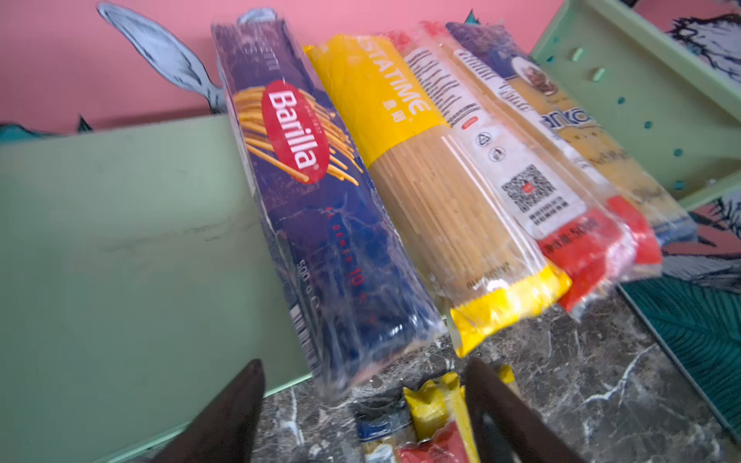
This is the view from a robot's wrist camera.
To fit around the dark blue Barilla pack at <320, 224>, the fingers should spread 6.4 cm.
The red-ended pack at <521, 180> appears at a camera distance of 17.6 cm.
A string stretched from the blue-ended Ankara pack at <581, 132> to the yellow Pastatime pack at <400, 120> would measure 15.5 cm.
